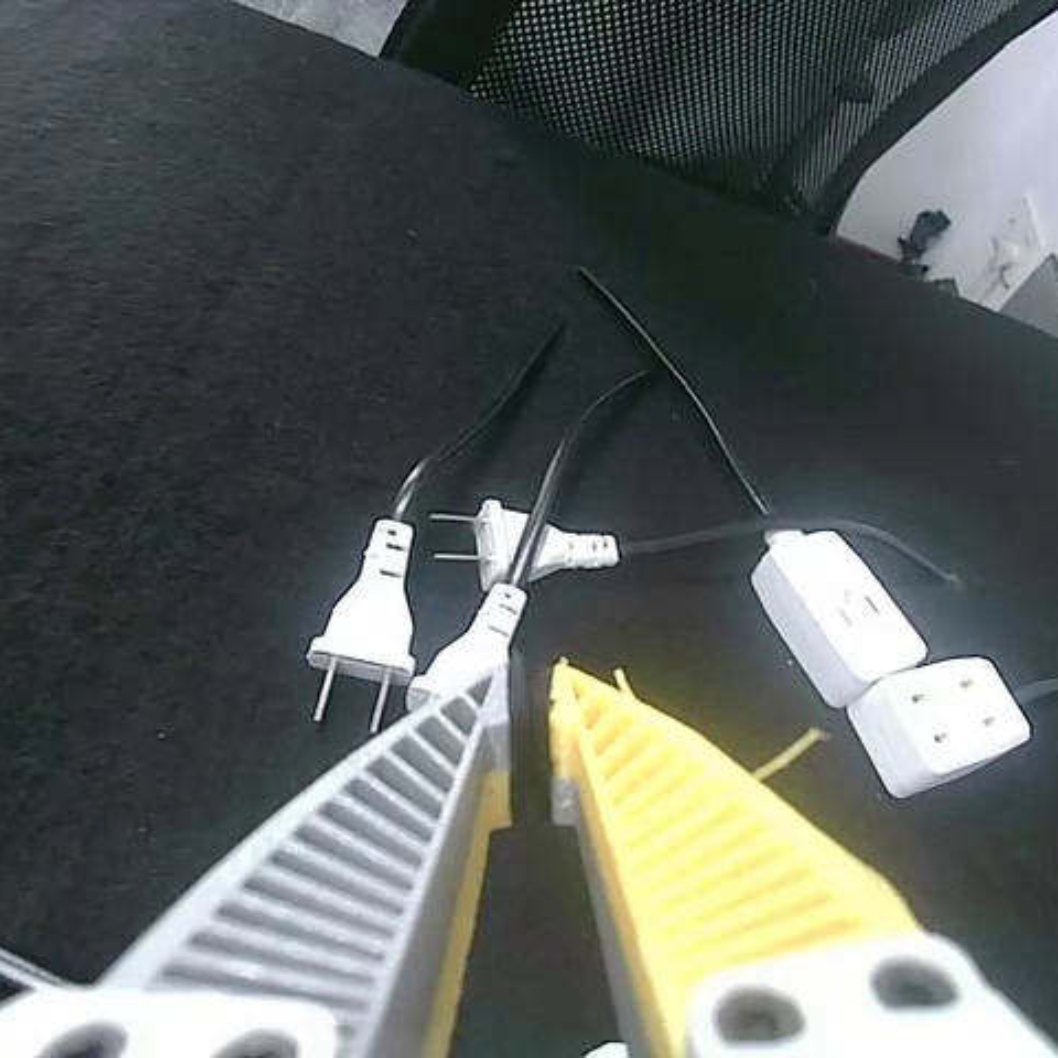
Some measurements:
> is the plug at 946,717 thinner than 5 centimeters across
Yep.
